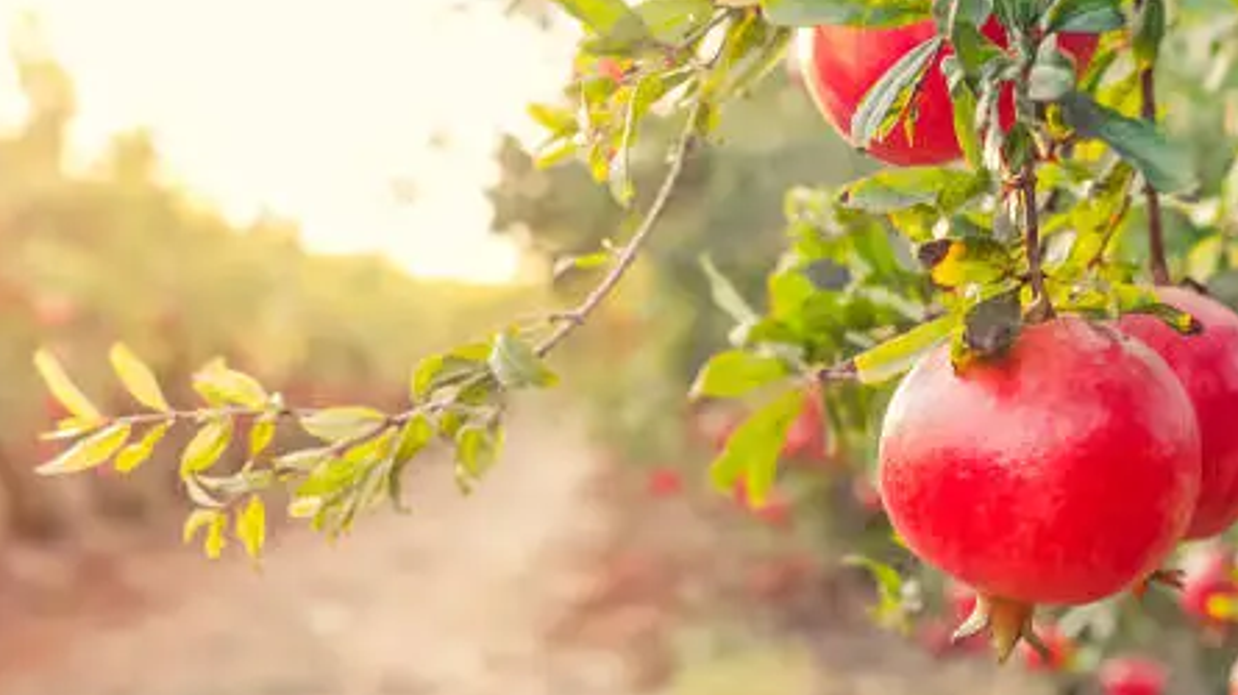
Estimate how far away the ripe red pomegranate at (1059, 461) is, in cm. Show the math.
Opposite edges: (878, 461), (1201, 461)
Physical size ≈ 11.8 cm
Size in the image = 1201 − 878 = 323 px
Focal length ≈ 1600 px
Distance from the camera = focal length × physical size / size in the image = 1600 × 11.8 / 323 = 58.5 cm
